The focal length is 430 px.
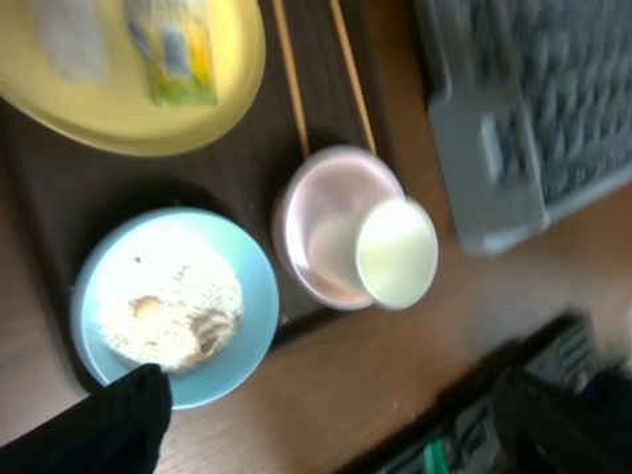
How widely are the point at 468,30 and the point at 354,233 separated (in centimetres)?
22.9

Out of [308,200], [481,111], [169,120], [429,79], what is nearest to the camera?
[169,120]

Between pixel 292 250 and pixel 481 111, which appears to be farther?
pixel 481 111

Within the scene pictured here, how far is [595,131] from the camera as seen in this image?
0.555m

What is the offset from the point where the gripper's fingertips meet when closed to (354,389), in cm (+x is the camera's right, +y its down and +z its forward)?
(3.3, 10.3, 28.9)

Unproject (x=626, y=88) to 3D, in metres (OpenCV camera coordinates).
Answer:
(0.446, -0.213, 0.593)

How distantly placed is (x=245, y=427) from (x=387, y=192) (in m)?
0.218

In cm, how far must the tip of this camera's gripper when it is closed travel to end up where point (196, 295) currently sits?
21.9

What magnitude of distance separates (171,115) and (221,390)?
0.626 feet

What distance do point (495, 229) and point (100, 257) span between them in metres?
0.349

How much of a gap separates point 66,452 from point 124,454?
13mm

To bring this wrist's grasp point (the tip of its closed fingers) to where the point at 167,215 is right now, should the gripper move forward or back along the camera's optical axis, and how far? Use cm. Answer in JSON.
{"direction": "forward", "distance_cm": 16.7}

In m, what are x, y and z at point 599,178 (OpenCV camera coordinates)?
(0.387, -0.080, 0.564)

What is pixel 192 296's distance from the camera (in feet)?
0.970

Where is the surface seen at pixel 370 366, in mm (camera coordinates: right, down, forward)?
(51, 120, 394)

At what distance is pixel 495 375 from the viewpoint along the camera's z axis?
1.557 feet

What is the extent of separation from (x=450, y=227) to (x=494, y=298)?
0.110m

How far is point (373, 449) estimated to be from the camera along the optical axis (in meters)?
0.393

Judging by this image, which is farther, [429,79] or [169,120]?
[429,79]

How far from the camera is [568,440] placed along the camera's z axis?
2.59 inches

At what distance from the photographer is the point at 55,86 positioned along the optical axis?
26.7cm

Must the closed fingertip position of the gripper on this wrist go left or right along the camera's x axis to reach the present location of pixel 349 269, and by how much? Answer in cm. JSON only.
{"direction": "right", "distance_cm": 2.1}

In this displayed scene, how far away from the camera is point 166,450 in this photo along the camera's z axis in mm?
298

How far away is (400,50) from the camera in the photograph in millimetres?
431

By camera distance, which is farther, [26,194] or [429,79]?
[429,79]

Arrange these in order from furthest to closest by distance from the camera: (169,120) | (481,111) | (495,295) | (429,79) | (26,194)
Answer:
1. (495,295)
2. (429,79)
3. (481,111)
4. (169,120)
5. (26,194)

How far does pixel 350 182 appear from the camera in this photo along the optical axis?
35.6 cm
